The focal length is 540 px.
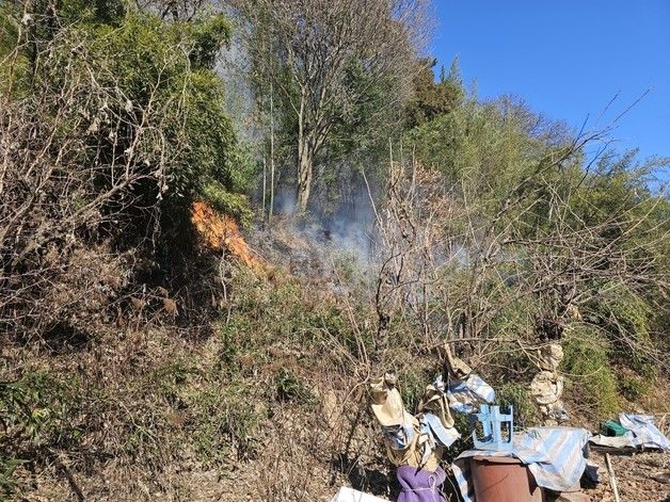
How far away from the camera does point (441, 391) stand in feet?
14.7

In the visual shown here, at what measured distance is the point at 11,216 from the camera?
12.7ft

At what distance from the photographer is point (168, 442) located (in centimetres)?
484

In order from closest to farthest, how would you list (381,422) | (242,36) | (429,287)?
1. (381,422)
2. (429,287)
3. (242,36)

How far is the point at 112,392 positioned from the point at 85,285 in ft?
3.66

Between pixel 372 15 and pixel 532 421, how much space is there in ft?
35.7

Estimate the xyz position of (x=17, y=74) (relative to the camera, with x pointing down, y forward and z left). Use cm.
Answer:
(-178, 539, 320)

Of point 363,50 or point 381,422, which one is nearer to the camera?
point 381,422

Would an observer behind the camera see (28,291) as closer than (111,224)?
Yes

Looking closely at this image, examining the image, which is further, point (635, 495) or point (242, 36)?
point (242, 36)

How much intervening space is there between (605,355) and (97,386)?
8.03 m

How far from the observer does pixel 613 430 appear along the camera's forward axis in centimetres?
645

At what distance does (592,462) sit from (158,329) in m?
5.57

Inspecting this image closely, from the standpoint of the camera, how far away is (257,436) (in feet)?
17.7

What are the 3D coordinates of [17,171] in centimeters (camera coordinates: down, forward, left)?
(-60, 401, 238)

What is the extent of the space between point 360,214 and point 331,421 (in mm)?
11374

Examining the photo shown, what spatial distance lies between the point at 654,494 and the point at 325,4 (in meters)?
11.9

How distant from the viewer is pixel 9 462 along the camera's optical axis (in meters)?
3.82

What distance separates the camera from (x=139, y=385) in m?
5.34

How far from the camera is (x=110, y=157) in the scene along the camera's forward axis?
5.76 metres

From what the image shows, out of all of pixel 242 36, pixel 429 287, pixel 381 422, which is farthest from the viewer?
pixel 242 36

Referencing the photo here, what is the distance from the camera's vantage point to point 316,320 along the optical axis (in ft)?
25.0

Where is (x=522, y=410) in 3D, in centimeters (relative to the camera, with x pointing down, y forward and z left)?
(180, 602, -210)
